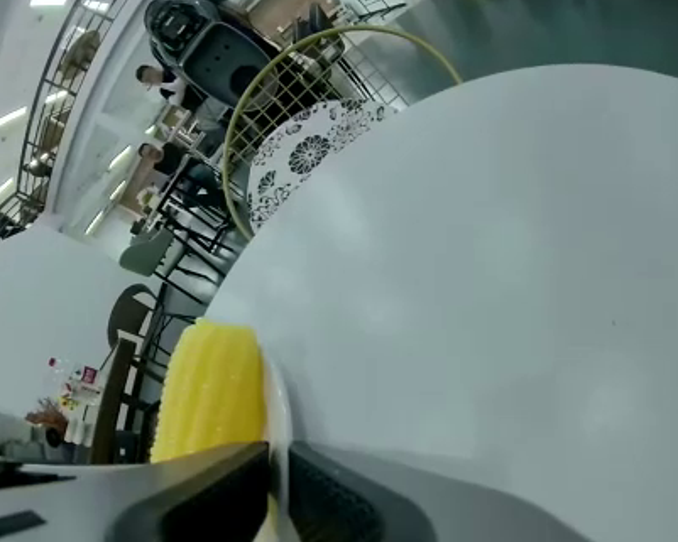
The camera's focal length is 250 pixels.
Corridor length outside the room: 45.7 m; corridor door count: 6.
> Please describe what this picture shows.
A gripper with dark fingertips is positioned at a white dish holding a yellow piece of corn, next to a large white surface, while chairs, tables and two people are visible in a tilted indoor background.
> For this image, determine the depth of pixel [415, 326]. Give it in cm. Reply in plain English.
The depth is 11.7cm.
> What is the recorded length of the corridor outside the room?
The recorded length of the corridor is 45.7 m.
> How far into the scene is pixel [352, 252], counting from the camera, in cm? Reply in plain English.
Roughly 16.5cm.
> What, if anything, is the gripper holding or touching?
The gripper appears to be grasping the rim of a thin white dish with a yellow piece of corn beside it.
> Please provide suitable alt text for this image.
Tilted wrist-camera view of a gripper at a white dish with yellow corn, with chairs and people in the background.
